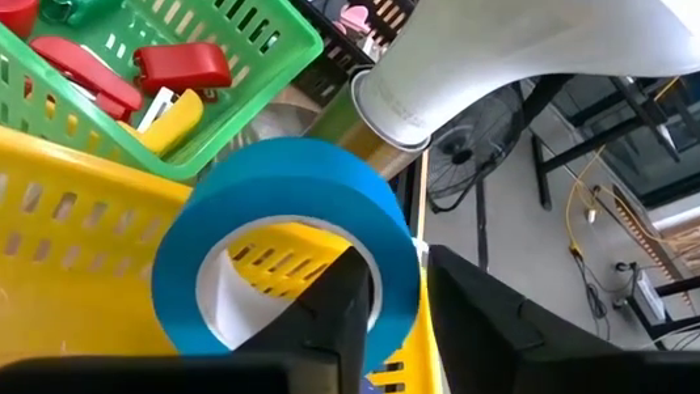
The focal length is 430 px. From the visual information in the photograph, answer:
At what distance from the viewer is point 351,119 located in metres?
0.15

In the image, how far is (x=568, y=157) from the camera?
3458 millimetres

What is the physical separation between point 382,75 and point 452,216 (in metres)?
2.07

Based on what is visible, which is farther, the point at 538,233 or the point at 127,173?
the point at 538,233

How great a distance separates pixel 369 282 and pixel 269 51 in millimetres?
147

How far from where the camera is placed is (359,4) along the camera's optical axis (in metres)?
0.30

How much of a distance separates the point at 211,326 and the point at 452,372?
54 millimetres

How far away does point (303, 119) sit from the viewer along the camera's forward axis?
0.23 metres

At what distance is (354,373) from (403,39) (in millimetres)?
100

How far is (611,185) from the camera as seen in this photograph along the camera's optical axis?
4532mm

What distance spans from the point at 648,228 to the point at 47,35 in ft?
18.57

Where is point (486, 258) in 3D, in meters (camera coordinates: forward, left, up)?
(2.162, -0.703, -0.315)

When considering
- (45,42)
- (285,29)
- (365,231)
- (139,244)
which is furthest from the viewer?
(285,29)

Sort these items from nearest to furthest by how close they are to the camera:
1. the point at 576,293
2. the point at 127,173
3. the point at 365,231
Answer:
1. the point at 365,231
2. the point at 127,173
3. the point at 576,293

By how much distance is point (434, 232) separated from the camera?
6.459ft

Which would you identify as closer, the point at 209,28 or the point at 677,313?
the point at 209,28

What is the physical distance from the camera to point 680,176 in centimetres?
454.0

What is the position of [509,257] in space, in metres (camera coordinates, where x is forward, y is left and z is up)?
(2.341, -0.887, -0.335)

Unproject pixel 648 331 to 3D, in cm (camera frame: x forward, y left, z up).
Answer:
(314.3, -226.3, -102.6)

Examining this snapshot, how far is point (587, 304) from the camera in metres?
2.77

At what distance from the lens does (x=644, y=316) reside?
124.02 inches

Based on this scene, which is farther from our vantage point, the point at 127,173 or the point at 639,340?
the point at 639,340

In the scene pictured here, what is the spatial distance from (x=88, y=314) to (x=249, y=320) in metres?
0.06
